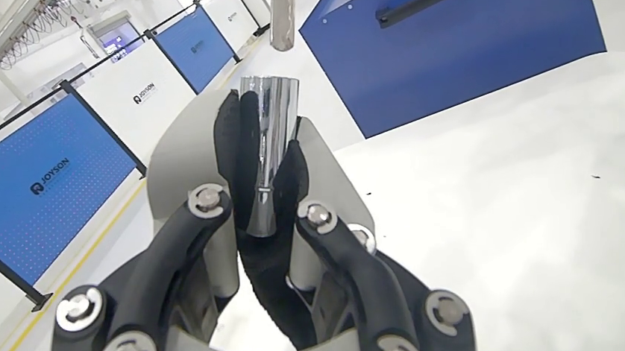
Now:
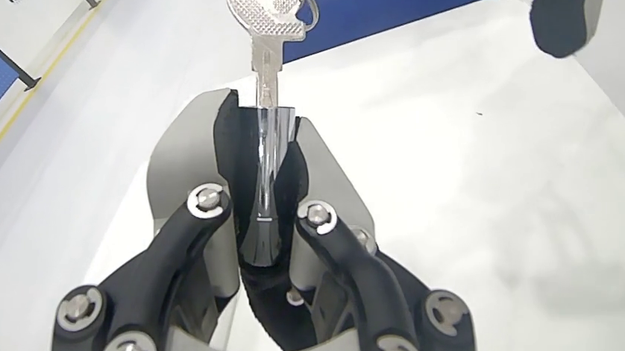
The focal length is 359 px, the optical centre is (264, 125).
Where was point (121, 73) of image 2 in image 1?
hidden
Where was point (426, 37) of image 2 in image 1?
[522, 100]
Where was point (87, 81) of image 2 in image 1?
hidden
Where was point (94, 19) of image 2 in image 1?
hidden
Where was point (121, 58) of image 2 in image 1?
hidden
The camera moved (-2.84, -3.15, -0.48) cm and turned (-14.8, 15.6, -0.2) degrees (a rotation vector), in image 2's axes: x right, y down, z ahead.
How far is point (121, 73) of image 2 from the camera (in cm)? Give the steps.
In image 1: hidden, so can't triangulate
Depth by eye ~ 252.1 cm
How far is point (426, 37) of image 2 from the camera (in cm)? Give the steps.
In image 1: (522, 100)
Lens distortion: too large to triangulate
Depth by eye ~ 53.0 cm
